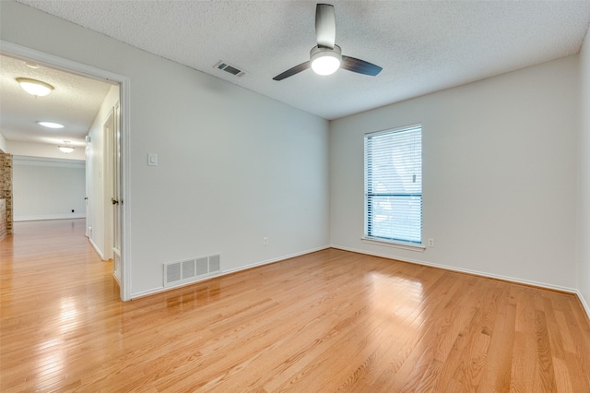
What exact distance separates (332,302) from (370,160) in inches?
109

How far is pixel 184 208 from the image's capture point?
2.88 meters

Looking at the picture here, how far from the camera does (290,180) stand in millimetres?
4160

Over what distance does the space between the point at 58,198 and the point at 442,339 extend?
1278cm

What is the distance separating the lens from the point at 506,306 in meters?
2.31

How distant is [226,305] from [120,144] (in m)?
1.94

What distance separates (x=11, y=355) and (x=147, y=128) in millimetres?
2047

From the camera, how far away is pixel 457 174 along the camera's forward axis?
3357mm

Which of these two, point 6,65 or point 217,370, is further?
point 6,65

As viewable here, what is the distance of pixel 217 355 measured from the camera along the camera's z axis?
1624mm

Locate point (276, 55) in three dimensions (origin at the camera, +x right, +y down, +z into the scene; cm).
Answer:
(-21, -153, 265)

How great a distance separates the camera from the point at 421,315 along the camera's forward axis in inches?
84.3

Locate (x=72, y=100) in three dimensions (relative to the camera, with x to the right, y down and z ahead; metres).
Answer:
(-3.59, -1.56, 3.92)

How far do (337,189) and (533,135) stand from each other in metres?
2.82

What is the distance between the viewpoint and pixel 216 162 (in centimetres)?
316

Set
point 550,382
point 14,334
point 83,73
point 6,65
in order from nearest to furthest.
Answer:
point 550,382 < point 14,334 < point 83,73 < point 6,65

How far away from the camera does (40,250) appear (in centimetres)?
441

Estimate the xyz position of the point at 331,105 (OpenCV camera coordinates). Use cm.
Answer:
(62, -154, 412)

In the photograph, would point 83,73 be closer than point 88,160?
Yes

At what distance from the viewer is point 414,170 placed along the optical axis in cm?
380

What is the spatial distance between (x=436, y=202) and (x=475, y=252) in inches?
31.4

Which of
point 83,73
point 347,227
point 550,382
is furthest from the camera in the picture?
point 347,227
